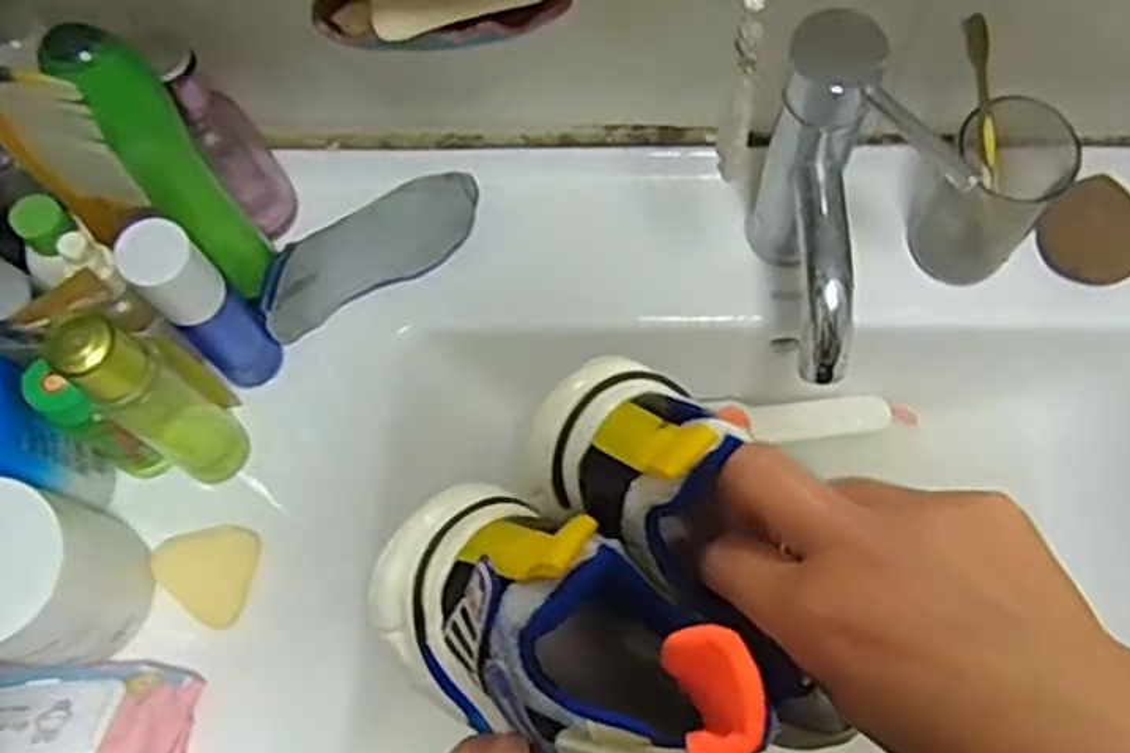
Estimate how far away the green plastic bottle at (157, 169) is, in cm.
52.3
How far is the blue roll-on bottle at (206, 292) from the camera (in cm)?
56.4
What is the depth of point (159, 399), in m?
0.517
